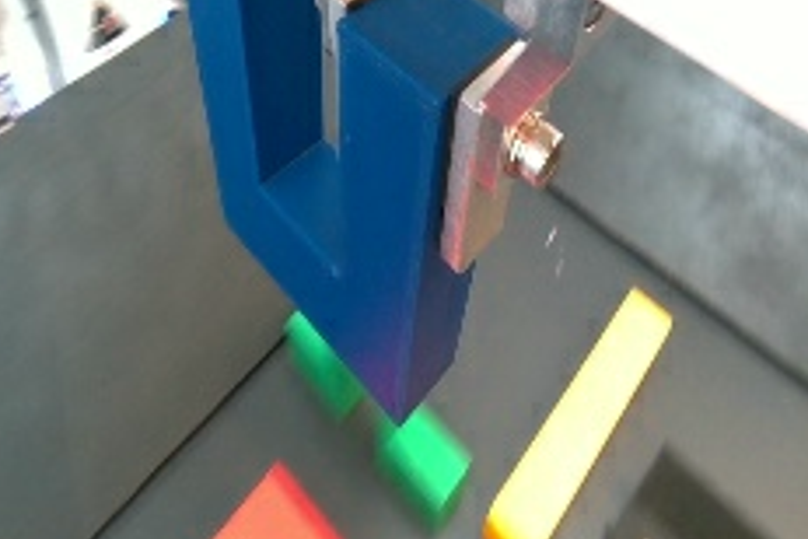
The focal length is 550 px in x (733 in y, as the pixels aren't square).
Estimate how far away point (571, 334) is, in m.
0.483
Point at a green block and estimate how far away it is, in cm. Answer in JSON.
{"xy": [421, 456], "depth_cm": 37.9}
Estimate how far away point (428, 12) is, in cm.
13.3
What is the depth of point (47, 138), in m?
0.368
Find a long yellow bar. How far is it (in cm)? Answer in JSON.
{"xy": [536, 498], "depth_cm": 37.3}
